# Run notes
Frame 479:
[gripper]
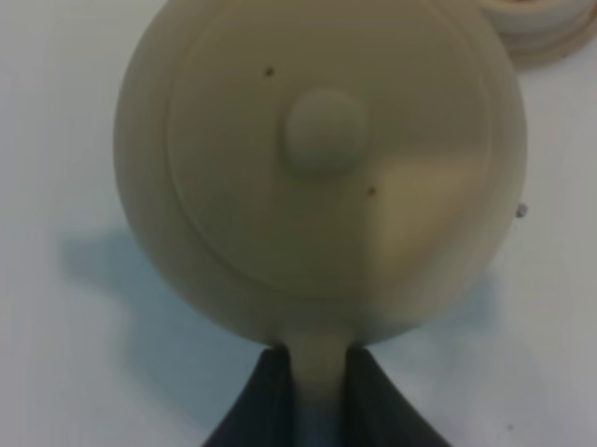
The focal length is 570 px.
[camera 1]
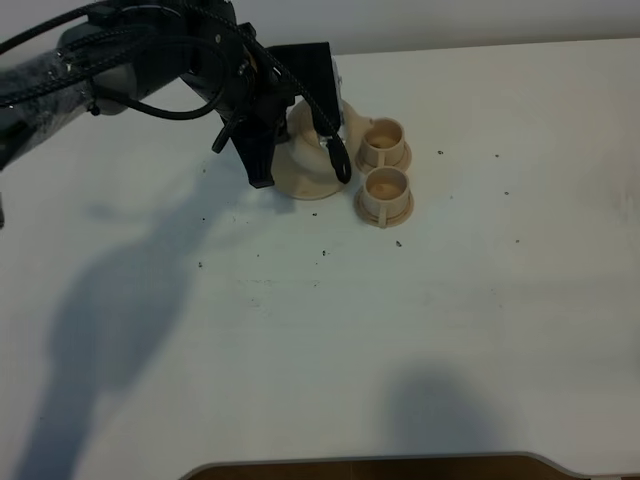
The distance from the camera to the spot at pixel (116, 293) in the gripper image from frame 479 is 29.9 centimeters.
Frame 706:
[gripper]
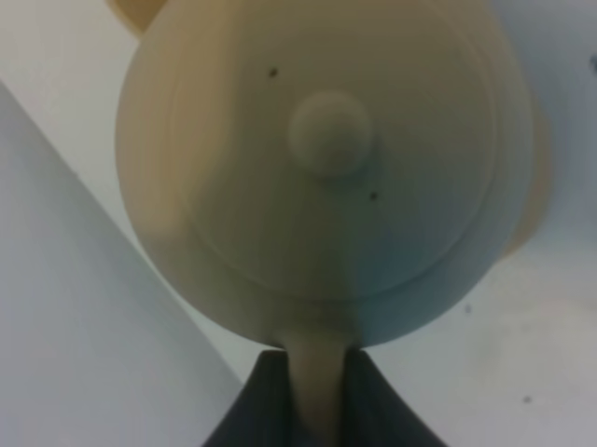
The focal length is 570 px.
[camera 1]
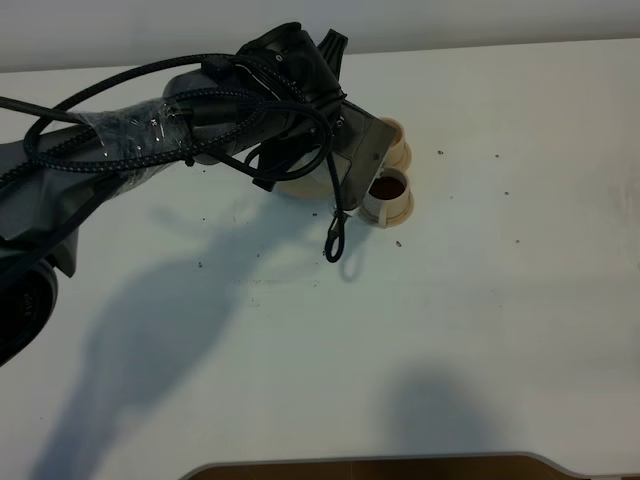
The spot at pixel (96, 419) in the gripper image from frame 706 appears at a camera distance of 43.7 centimeters.
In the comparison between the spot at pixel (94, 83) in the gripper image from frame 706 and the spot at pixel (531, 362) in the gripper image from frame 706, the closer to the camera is the spot at pixel (531, 362) in the gripper image from frame 706.
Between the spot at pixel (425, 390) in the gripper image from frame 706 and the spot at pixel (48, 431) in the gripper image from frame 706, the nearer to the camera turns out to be the spot at pixel (425, 390) in the gripper image from frame 706.
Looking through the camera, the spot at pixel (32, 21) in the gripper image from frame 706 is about 31.3 centimeters away.
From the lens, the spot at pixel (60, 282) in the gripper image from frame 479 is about 31.7 centimeters away.
